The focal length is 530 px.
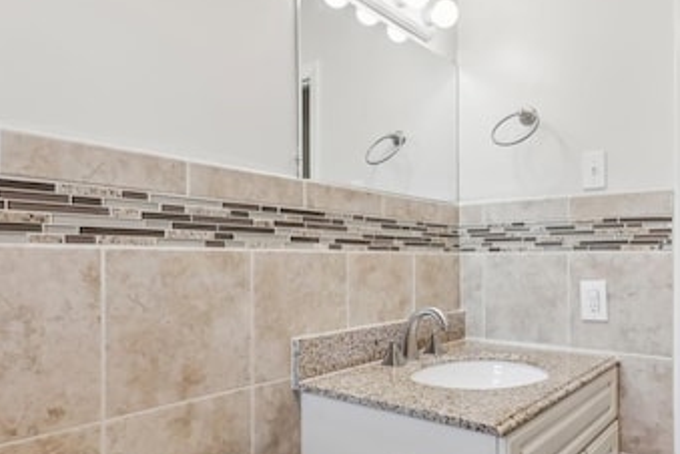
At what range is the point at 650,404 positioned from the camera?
1343 mm

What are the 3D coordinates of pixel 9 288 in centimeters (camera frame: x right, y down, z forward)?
(-50, 10, 90)

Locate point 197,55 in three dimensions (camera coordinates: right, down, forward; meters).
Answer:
(-0.28, -0.35, 1.19)

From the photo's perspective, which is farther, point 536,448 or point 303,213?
point 303,213

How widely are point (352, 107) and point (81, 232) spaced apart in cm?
80

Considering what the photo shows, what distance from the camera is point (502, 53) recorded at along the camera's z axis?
5.81 ft

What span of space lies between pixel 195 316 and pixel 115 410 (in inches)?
8.6

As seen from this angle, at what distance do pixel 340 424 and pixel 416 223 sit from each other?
0.70 m

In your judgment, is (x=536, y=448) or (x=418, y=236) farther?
(x=418, y=236)

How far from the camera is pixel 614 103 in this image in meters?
1.50

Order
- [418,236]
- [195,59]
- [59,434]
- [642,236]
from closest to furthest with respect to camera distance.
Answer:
[59,434], [195,59], [642,236], [418,236]

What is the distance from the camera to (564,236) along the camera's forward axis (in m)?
1.56

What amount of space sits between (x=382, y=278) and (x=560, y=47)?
3.03ft

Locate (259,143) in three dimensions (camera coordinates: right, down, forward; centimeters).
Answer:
(-17, -19, 127)

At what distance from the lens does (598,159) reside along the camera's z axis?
4.94 feet

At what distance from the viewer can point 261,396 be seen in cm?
119

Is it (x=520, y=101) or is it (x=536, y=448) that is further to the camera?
(x=520, y=101)

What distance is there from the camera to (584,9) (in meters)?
1.59

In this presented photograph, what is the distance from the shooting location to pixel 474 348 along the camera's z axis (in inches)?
65.0

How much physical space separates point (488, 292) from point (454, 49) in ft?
2.85

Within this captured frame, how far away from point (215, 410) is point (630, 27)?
1.52 metres

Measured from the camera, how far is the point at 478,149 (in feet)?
5.93

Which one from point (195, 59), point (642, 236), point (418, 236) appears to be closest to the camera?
point (195, 59)
